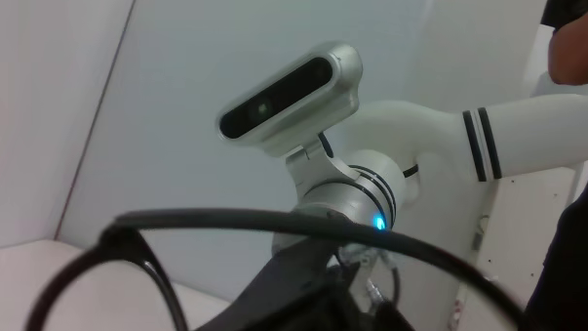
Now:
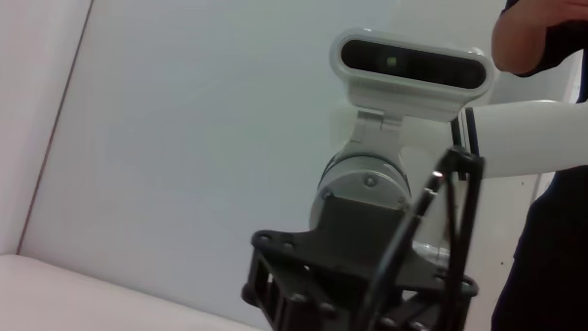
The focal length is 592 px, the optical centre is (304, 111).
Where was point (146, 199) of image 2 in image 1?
[179, 191]
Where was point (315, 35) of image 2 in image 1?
[347, 36]
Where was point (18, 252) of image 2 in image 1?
[55, 238]
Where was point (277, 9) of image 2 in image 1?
[311, 9]
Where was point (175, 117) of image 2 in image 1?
[208, 112]
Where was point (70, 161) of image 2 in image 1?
[108, 152]
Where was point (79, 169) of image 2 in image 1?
[116, 160]
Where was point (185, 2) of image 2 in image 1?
[222, 1]
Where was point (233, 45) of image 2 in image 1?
[267, 44]
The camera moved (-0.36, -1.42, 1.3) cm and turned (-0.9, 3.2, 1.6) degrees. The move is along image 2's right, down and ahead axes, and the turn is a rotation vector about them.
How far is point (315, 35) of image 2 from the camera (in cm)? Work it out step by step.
In image 1: (347, 36)
Lens distortion: small
Without the rotation = (347, 36) rotated by (0.9, -3.2, -1.6) degrees = (312, 26)
Disparity in y = 26 − 35 = -9 px, too small to triangulate
Estimated depth ≈ 76.2 cm
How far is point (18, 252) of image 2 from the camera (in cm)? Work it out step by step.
In image 1: (55, 238)
Lens distortion: small
Without the rotation = (55, 238) rotated by (0.9, -3.2, -1.6) degrees = (20, 239)
Disparity in y = 239 − 252 = -13 px
Pixels from centre = 239 − 111 = 128 px
Depth = (focal length × move down − pixels from centre × move ahead) / disparity = (592 × (-1.42) − 128 × 1.3) / (-13) = (-840.64 − 166.4) / (-13) = -1007.04 / (-13) = 77.5 cm
